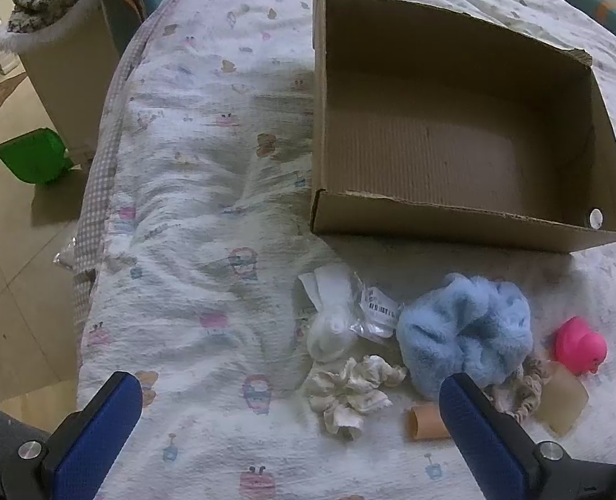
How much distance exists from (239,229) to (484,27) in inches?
11.01

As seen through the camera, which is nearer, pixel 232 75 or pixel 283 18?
pixel 232 75

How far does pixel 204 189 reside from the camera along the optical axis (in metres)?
0.300

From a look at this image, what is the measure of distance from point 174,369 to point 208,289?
6.3cm

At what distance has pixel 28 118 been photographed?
1226 millimetres

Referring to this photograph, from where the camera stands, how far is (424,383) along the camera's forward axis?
20.8 cm

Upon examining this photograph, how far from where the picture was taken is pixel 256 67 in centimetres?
40.8

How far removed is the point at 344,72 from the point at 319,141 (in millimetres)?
171

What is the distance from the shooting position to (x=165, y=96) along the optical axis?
33.6cm

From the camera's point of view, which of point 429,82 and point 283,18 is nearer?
point 429,82

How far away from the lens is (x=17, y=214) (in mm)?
892

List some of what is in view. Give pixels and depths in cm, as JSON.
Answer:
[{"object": "tiled floor", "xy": [4, 247], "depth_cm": 82.9}, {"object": "bed", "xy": [204, 282], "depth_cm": 25.0}]

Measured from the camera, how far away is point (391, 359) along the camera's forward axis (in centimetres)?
22.1

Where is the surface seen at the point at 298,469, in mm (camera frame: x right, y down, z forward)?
(-4, 131, 182)

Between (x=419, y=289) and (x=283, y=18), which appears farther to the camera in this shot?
(x=283, y=18)

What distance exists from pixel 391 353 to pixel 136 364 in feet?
0.568

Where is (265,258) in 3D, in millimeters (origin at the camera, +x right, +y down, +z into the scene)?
(-31, 6, 256)

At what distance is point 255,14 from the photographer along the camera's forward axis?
1.542ft
